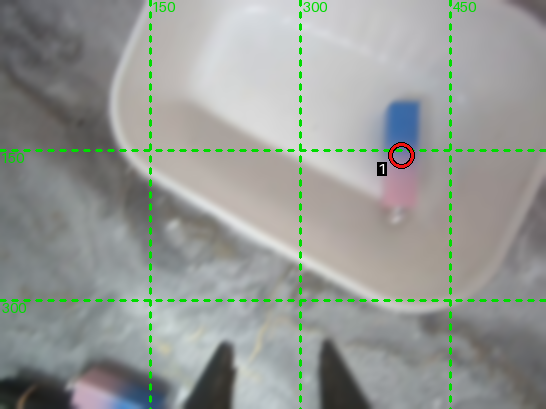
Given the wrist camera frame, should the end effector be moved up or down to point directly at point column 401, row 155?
up
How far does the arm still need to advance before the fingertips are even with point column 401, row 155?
124 mm
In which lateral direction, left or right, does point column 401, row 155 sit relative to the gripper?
right
